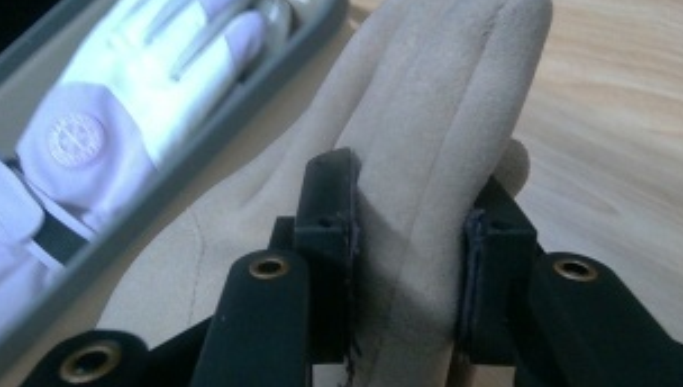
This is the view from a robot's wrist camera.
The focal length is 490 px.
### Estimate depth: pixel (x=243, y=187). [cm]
Around 16.3 cm

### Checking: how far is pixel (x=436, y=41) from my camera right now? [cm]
Around 9.1 cm

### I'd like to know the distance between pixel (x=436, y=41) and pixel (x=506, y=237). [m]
Around 0.039 m

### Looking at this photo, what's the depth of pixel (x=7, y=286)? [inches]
Around 9.4 in

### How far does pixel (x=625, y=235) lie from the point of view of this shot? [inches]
Around 8.4 in

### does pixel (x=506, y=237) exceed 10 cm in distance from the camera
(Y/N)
N

